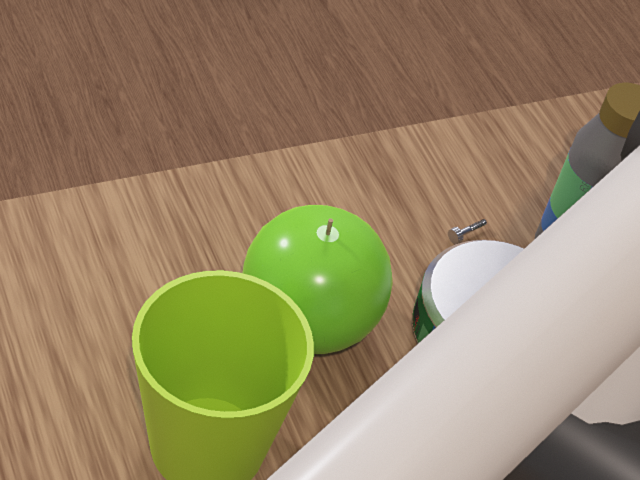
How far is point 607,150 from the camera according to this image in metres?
0.693

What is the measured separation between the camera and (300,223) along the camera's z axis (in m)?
0.656

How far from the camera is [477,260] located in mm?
706

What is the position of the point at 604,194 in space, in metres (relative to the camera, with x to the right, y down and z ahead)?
(0.087, -0.014, 0.393)

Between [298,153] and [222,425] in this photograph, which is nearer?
[222,425]

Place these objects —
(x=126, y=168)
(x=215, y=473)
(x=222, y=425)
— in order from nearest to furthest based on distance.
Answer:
1. (x=222, y=425)
2. (x=215, y=473)
3. (x=126, y=168)

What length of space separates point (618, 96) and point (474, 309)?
1.129 feet

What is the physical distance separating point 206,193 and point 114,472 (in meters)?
0.195

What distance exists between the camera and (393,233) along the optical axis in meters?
0.758

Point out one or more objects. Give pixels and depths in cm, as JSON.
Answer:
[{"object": "bolt", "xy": [459, 234], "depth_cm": 75.4}]

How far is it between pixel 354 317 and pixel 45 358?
0.530 feet

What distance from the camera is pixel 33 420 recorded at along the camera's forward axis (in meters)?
0.640

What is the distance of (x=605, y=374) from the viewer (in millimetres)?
381

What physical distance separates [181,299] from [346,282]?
0.087 meters

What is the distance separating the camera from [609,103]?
0.681m

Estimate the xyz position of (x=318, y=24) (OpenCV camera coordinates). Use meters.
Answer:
(-0.003, -0.378, 2.255)

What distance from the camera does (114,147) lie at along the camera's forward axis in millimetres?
1986

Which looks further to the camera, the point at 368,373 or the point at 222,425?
the point at 368,373
